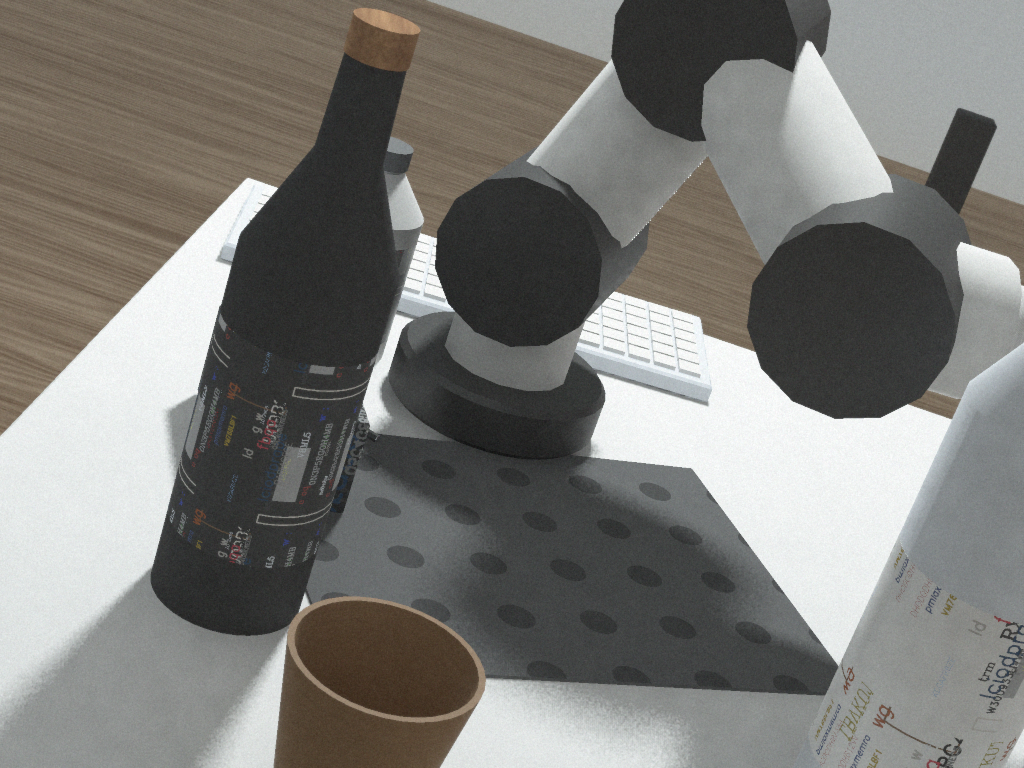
1. What's the depth of the bottle at (x=290, y=360) in this frame?
It's about 82.4 cm away.
2. Which has the lower depth value, the spot at (x=575, y=176) or the spot at (x=821, y=283)?
The spot at (x=821, y=283) is in front.
3. What's the camera depth reading for the spot at (x=594, y=315)?
135.1 cm or so.
4. Tell me how far into the scene the spot at (x=829, y=573) sits, measured from the camera.
Its depth is about 113.5 cm.
5. Distance of the spot at (x=322, y=689) from the lens?
The spot at (x=322, y=689) sits about 73.1 cm away.
6. Say which is more distant from the camera: the spot at (x=323, y=68) or the spot at (x=373, y=459).
That would be the spot at (x=323, y=68).
7. Distance from the spot at (x=594, y=315) to the bottle at (x=290, y=360)?
Just about 55.3 cm.
